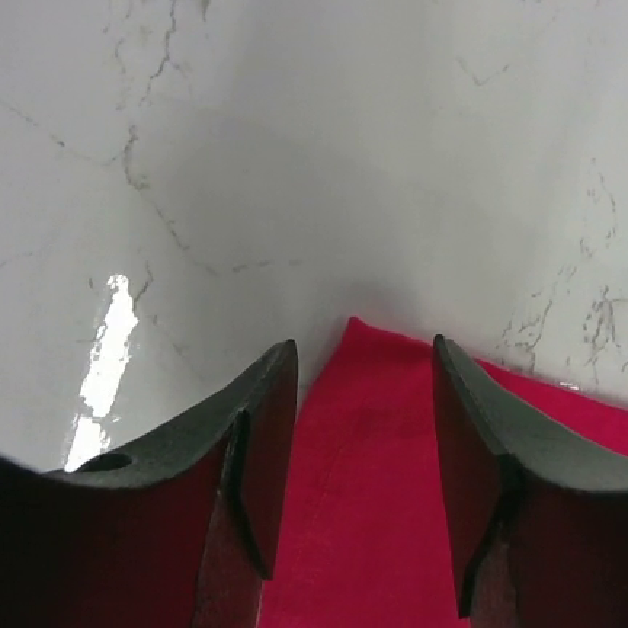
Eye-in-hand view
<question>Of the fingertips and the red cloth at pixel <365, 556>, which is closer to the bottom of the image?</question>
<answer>The red cloth at pixel <365, 556> is nearer the bottom of the image than the fingertips.</answer>
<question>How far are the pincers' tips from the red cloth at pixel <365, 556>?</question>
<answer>I estimate 65 mm.</answer>
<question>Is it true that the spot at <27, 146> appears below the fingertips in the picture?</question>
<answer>No.</answer>
